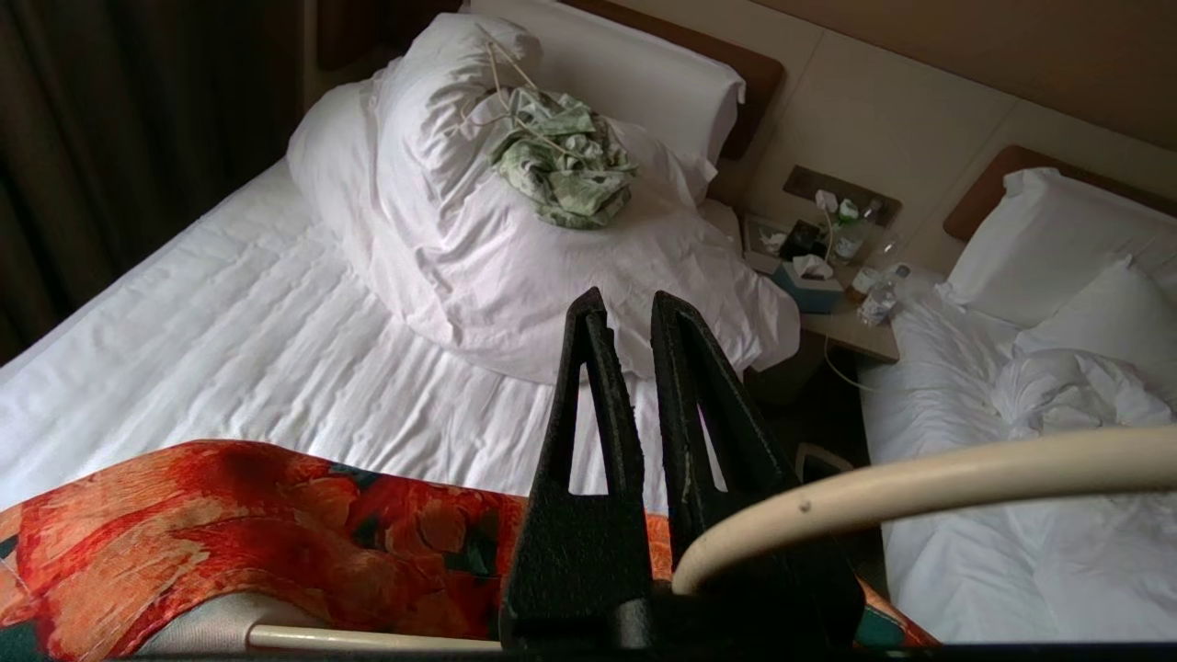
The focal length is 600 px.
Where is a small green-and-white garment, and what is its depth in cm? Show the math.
Location: (574, 180)
Endpoints: (510, 102), (616, 213)
Apparent size = sqrt((616 - 510)^2 + (213 - 102)^2) = 153 px
Real size ≈ 28.2 cm
Depth = focal length * real size / apparent size = 600 * 28.2 / 153 = 110.6 cm
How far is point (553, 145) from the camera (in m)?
1.05
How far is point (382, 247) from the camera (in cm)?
114.2
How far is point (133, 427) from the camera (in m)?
0.86
